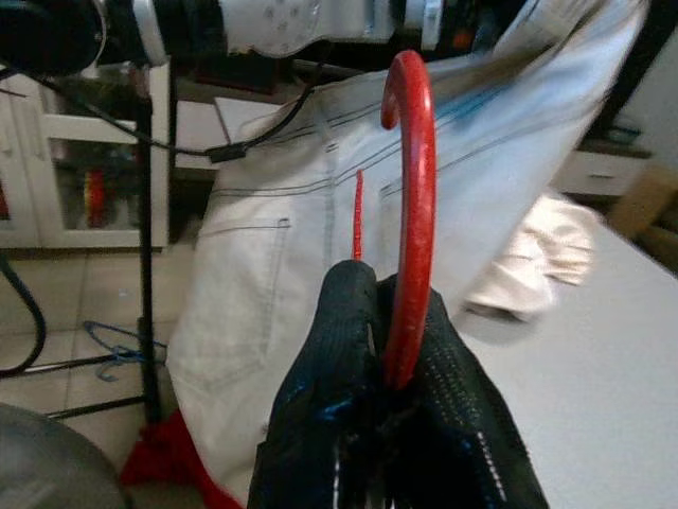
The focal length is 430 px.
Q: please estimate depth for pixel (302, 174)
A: 38.1 cm, roughly.
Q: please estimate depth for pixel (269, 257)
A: 37.6 cm, roughly.
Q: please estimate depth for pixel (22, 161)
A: 109.2 cm, roughly.
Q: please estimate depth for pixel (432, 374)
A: 6.0 cm, roughly.
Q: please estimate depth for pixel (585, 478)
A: 33.6 cm, roughly.
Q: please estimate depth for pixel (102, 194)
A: 121.8 cm, roughly.
